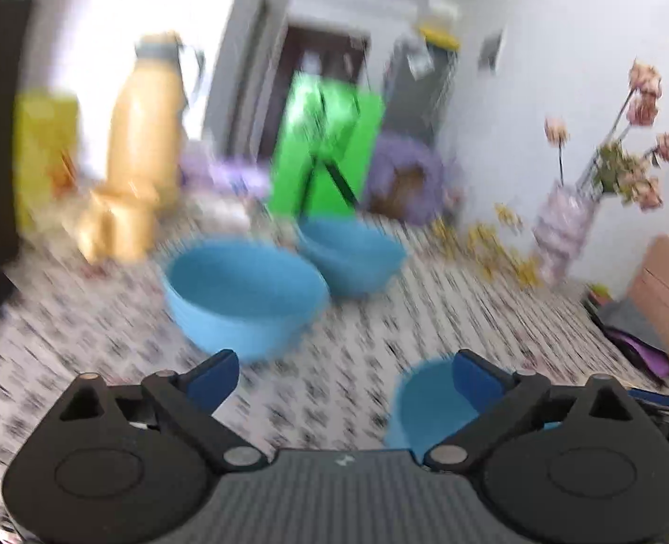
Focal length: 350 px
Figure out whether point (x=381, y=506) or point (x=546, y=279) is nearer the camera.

Point (x=381, y=506).

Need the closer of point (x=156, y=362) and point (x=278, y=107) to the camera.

Point (x=156, y=362).

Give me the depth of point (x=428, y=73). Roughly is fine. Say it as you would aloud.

Two thousand seven hundred five millimetres.

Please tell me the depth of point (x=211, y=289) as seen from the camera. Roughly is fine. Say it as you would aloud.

Three hundred forty-eight millimetres.

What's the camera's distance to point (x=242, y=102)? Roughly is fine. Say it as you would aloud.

Three thousand six hundred ten millimetres.

